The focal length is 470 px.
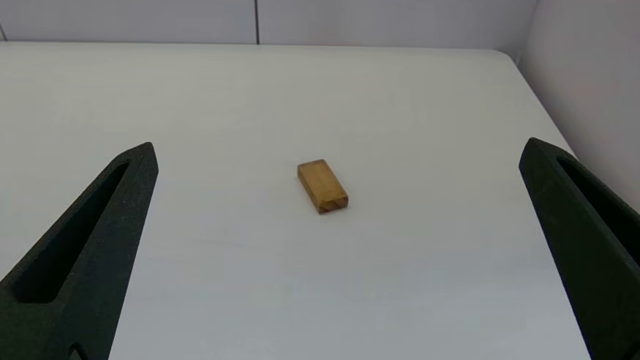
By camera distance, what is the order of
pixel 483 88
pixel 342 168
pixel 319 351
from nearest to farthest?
pixel 319 351 → pixel 342 168 → pixel 483 88

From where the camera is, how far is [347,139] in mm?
532

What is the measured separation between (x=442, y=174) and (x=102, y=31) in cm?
55.8

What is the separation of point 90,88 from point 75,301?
2.014ft

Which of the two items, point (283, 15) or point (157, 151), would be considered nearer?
point (157, 151)

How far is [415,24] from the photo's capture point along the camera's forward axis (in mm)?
696

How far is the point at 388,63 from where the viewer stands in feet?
2.239

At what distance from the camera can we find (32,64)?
0.662 metres

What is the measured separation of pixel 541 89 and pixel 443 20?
16.7 centimetres

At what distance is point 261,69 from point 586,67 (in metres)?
0.402

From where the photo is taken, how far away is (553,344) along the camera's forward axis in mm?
345

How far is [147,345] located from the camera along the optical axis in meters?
0.330

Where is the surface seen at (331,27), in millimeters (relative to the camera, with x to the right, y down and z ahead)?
(16, -226, 700)

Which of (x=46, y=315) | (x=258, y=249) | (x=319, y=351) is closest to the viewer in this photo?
(x=46, y=315)

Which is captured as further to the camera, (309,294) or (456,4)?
(456,4)

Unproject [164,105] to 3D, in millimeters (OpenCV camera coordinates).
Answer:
(-197, -94, 583)

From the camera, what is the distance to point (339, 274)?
38.6cm

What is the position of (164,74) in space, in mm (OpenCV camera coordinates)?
(-218, -147, 644)

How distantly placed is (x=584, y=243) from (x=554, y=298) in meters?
0.311

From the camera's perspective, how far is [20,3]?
2.219ft

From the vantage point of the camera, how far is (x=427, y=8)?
0.678 meters

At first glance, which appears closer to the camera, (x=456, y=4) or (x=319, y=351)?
(x=319, y=351)

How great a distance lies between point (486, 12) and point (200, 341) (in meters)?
0.592
